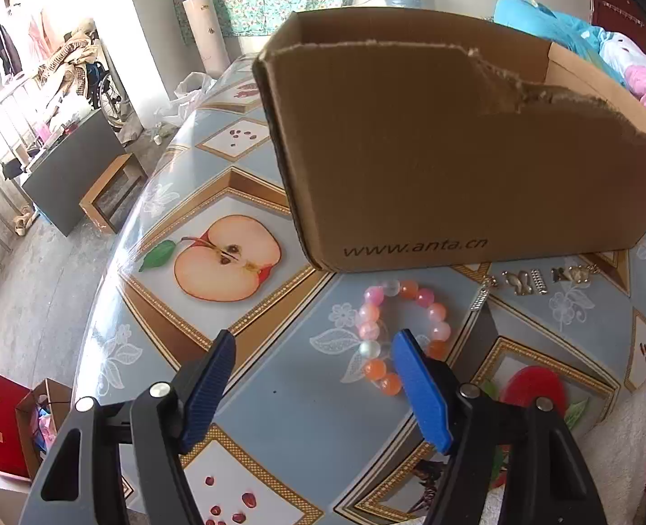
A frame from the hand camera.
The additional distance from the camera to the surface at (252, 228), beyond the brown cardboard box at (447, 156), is 8.4 centimeters.
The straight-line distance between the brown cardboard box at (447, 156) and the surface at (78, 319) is 111.8 centimeters.
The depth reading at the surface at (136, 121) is 139.1 centimeters.
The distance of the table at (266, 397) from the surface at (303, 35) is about 29.1 centimeters.
